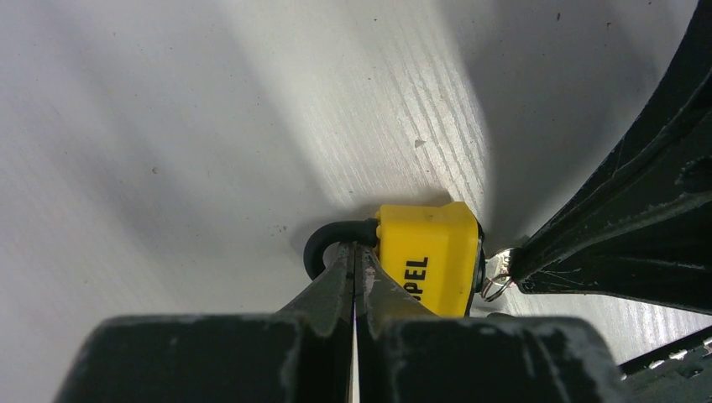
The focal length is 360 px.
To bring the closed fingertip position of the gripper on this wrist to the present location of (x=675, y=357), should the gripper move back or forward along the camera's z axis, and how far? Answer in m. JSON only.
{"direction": "forward", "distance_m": 0.036}

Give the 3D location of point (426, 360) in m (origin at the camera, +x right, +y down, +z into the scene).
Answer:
(0.006, 0.014, 0.032)

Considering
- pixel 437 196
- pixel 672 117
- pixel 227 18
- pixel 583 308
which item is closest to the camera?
pixel 672 117

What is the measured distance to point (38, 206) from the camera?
0.139 metres

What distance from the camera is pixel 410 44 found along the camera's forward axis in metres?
0.133

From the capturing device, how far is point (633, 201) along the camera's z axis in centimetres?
10.0

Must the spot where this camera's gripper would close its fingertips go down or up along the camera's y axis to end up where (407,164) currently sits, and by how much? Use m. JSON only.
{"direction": "up", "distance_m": 0.034}

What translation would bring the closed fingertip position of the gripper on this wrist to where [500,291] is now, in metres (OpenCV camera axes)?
(0.062, 0.020, 0.006)

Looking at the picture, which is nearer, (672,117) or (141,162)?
(672,117)

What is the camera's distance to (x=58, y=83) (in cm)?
12.7

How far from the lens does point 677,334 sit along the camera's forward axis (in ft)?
0.598

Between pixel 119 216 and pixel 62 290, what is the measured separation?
42 mm

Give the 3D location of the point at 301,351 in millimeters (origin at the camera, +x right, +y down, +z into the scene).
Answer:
(-6, 14, 34)

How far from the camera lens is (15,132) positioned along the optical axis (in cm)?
13.1

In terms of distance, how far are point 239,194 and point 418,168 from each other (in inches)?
2.84

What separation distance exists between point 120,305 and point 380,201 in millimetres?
119

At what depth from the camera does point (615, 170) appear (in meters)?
0.110

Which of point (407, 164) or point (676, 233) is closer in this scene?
point (676, 233)

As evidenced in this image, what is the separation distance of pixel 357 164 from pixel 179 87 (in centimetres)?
7.1

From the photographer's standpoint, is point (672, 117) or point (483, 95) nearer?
point (672, 117)

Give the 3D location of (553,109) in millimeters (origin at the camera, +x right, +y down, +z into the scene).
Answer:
(77, -37, 145)

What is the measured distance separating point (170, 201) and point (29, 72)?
6.3 centimetres

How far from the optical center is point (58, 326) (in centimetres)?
15.3

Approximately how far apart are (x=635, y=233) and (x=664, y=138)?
0.101ft

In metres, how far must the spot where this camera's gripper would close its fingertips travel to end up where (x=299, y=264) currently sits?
0.026

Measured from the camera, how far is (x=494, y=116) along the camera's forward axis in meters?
0.144

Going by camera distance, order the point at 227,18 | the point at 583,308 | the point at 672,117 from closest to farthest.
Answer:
the point at 672,117 → the point at 227,18 → the point at 583,308
